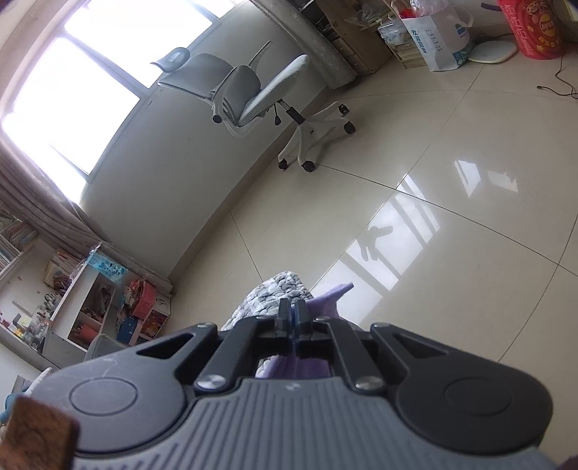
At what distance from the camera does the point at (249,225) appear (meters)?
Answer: 1.596 m.
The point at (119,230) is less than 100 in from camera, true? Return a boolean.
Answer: True
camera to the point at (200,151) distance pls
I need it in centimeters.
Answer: 180.4 cm.
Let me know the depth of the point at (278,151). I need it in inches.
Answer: 76.9 in.
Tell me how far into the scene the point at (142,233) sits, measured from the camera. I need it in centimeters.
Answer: 186.3 cm.
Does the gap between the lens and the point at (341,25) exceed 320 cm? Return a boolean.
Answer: False
